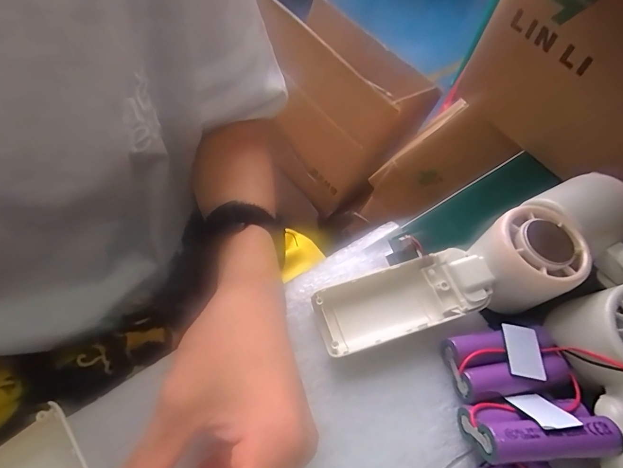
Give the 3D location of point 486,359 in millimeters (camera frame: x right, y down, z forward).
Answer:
(100, 72, 218)

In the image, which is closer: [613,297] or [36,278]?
[613,297]

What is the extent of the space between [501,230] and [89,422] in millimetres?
261

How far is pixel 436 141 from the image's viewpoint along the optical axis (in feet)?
1.850

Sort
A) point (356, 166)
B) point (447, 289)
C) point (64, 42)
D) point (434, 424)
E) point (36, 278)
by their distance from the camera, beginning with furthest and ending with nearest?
point (356, 166) → point (36, 278) → point (447, 289) → point (434, 424) → point (64, 42)

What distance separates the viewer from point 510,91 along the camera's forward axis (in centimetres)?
32.8

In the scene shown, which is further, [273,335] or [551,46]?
[551,46]

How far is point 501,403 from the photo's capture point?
0.675 feet

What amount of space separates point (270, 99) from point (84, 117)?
15.7cm

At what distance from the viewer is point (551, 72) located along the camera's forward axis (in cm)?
28.6

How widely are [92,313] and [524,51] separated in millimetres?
406

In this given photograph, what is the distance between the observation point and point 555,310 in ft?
0.800

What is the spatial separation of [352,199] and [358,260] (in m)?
0.545

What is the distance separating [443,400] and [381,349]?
0.043 meters

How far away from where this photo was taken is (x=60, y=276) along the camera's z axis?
0.912 feet

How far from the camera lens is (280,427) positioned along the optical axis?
15.0cm

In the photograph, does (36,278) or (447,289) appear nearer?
(447,289)

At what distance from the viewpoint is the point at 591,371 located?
222 mm

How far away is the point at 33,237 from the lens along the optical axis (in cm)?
24.6

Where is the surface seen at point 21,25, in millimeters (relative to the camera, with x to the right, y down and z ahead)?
(-133, -96, 168)

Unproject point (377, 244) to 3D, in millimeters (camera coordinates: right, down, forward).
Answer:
(48, 8, 276)

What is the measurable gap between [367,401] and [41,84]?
245 millimetres

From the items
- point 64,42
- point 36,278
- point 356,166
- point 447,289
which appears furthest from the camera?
point 356,166
